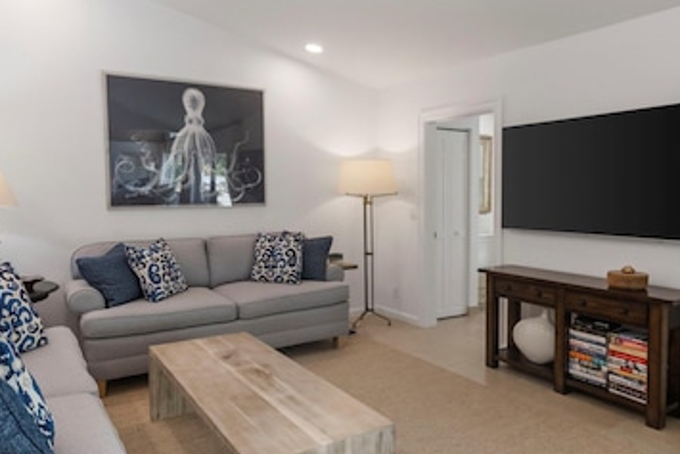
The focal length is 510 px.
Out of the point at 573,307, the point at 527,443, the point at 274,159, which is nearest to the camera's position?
the point at 527,443

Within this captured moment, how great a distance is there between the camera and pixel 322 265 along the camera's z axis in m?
4.30

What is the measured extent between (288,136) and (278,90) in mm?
433

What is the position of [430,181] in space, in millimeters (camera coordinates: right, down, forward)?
(829, -443, 4690)

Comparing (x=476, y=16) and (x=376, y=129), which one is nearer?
(x=476, y=16)

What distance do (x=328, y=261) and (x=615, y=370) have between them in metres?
2.25

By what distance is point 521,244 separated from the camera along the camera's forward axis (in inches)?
152

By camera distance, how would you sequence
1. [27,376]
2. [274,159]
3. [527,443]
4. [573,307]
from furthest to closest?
[274,159], [573,307], [527,443], [27,376]

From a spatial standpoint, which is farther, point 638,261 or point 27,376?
point 638,261

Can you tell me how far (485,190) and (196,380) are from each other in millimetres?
4747

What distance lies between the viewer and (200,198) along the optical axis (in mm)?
4301

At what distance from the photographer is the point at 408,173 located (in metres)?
4.82

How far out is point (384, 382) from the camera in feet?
11.4

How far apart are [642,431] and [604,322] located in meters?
0.62

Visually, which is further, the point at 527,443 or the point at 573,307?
the point at 573,307

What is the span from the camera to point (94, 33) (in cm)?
378

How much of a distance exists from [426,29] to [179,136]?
2.16 metres

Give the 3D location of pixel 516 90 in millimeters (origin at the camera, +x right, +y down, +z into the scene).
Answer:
(1322, -1035, 3771)

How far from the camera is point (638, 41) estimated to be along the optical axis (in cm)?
304

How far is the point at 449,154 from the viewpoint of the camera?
4895 mm

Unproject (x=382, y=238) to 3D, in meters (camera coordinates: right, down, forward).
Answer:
(0.42, 0.10, 5.19)

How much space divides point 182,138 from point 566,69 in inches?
117

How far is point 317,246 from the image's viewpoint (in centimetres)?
434
